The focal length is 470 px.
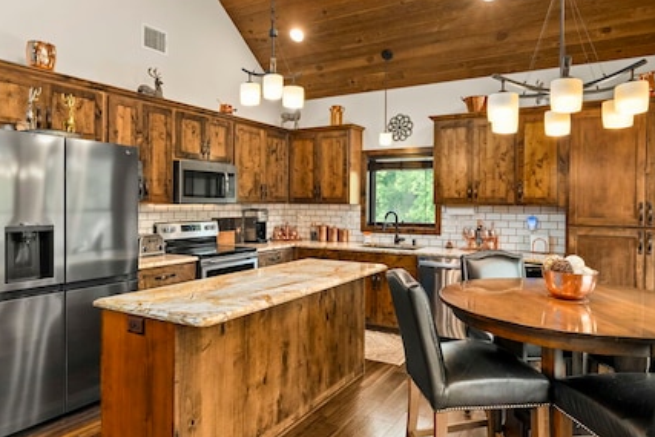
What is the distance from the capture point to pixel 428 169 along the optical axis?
5677mm

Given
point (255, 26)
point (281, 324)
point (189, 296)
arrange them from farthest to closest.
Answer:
point (255, 26)
point (281, 324)
point (189, 296)

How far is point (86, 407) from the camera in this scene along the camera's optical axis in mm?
3342

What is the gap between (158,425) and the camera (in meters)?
2.20

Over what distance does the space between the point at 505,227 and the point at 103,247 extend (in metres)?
3.93

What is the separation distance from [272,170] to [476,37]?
2.78 m

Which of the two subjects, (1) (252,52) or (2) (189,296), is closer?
(2) (189,296)

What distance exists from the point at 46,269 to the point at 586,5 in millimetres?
4791

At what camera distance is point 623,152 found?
163 inches

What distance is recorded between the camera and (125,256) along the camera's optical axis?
3532 mm

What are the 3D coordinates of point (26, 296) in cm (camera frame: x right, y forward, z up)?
(-184, 298, -48)

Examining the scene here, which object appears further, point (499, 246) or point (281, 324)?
point (499, 246)

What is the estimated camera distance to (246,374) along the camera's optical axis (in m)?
2.59

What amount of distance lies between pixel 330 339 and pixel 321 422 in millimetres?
557

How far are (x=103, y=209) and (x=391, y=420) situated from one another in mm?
2432

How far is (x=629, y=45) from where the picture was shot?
4.34 m

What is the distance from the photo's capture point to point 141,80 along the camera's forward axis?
457 centimetres

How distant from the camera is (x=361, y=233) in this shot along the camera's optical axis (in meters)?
6.04

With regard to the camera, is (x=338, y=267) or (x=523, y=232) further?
(x=523, y=232)

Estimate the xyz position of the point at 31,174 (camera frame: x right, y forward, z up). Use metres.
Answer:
(-1.82, 2.96, 0.28)

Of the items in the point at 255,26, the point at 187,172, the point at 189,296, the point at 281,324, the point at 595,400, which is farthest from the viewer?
the point at 255,26

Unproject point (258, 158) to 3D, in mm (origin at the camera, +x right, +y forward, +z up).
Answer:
(-816, 5635, 721)

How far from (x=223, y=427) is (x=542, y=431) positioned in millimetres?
1507
